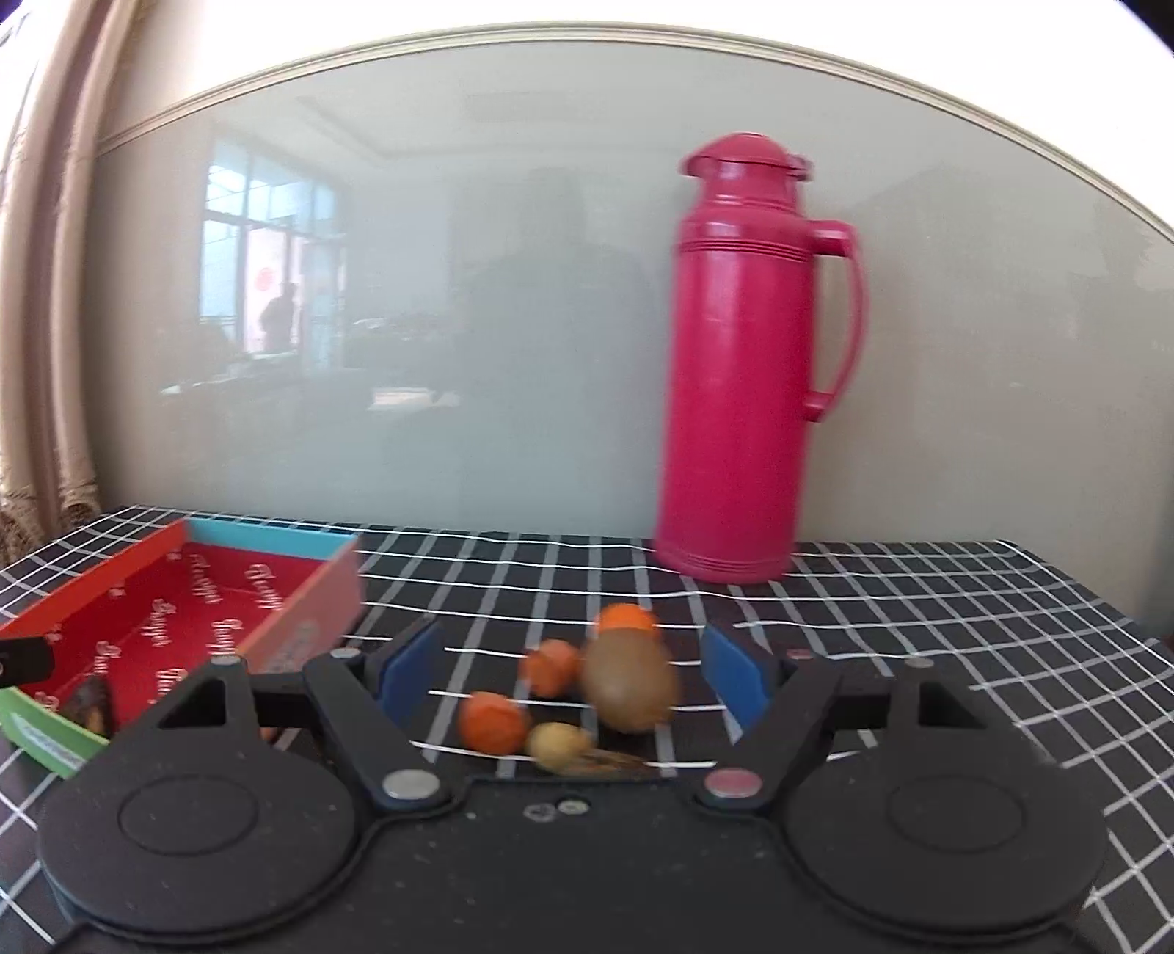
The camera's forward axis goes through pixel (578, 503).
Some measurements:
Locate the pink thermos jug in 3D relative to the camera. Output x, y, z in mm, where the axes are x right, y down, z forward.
[128, -102, 404]
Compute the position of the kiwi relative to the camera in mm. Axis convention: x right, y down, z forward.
[26, 88, 254]
